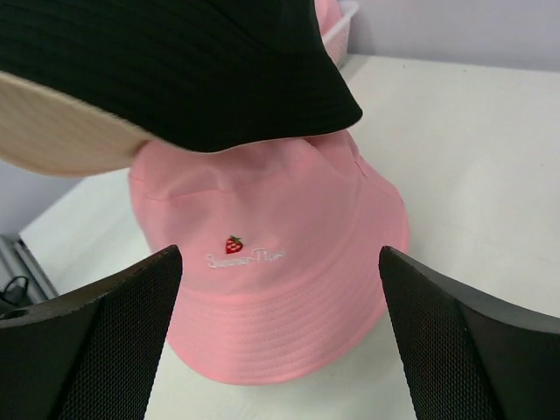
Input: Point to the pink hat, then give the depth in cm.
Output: column 289, row 219, 23.6 centimeters
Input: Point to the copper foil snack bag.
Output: No copper foil snack bag in this image.
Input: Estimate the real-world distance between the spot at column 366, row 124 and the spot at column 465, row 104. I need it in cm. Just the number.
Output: 14.5
